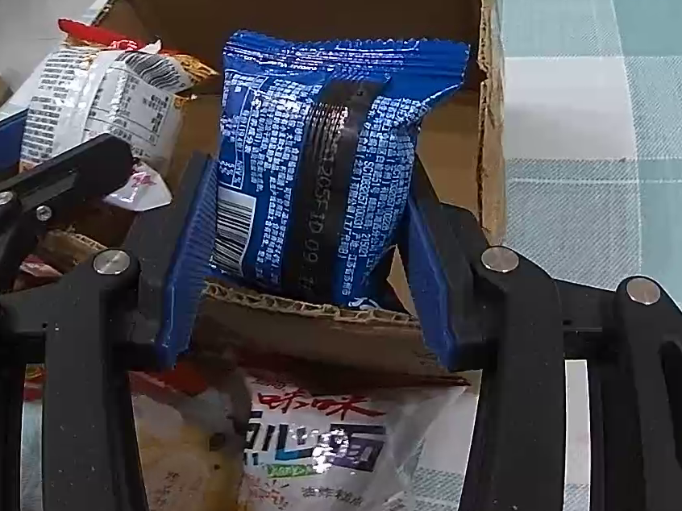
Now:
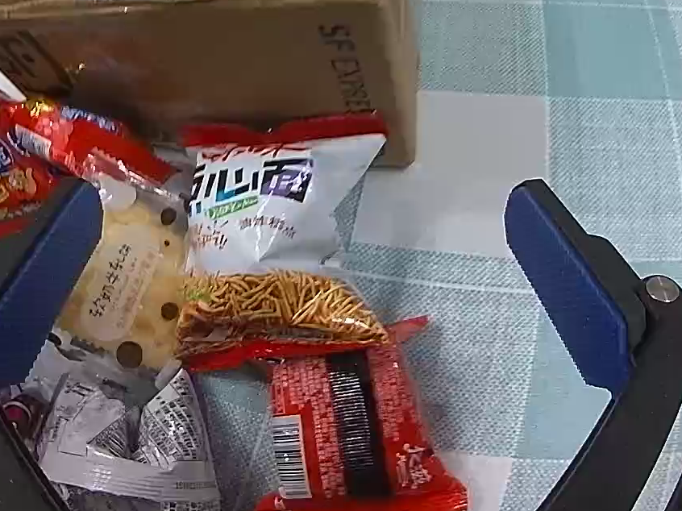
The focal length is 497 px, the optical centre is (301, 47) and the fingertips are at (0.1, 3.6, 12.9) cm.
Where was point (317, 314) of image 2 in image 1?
out of view
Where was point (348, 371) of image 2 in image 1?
out of view
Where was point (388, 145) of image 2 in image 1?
[471, 388]
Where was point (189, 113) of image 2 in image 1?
[243, 343]
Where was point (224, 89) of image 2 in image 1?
[283, 343]
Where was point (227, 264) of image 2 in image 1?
out of view
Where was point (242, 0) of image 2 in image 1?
[321, 320]
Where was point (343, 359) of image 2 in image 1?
out of view
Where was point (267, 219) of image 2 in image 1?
[333, 490]
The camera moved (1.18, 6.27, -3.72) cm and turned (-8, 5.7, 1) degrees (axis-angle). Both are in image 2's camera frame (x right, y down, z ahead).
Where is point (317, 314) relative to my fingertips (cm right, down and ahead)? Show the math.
Same point in image 1: out of view, so can't triangulate
Depth by eye ≈ 14.6 cm
Right of the camera ≈ 0.5 cm
Down from the camera ≈ 8.8 cm
From the fingertips = (right, down, depth) - fingertips = (0.5, 8.8, 14.6) - (0.1, 3.6, 12.9) = (0.4, 5.2, 1.7) cm
Between the fingers? no
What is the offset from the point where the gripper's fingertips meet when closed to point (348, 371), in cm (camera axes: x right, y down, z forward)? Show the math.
Same point in image 1: out of view, so can't triangulate
Depth by eye ≈ 14.0 cm
Right of the camera ≈ 1.6 cm
Down from the camera ≈ 10.9 cm
From the fingertips = (right, down, depth) - fingertips = (1.6, 10.9, 14.0) - (0.1, 3.6, 12.9) = (1.5, 7.3, 1.1) cm
Between the fingers? no
